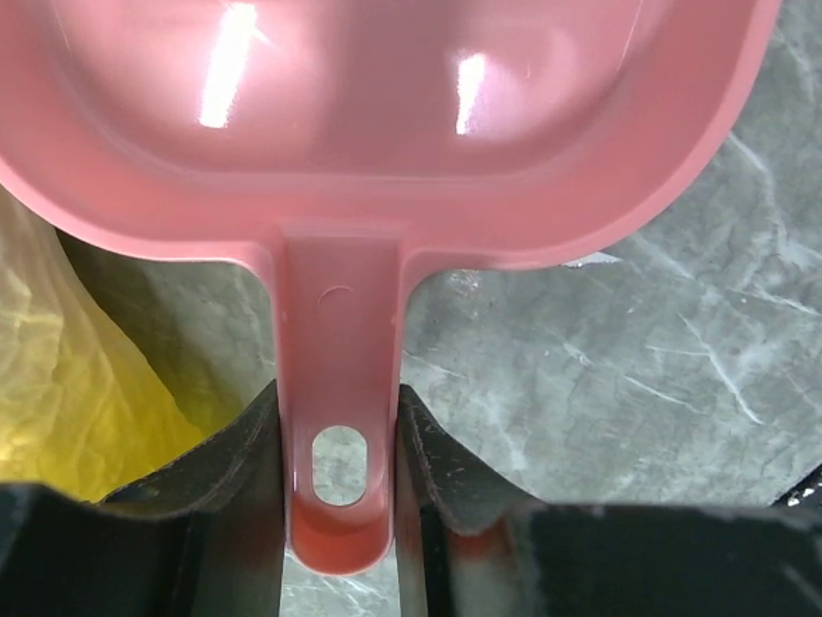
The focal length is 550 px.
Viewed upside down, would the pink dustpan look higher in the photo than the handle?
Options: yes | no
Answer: no
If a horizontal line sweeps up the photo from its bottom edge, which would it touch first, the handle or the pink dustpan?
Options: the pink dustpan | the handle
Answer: the handle
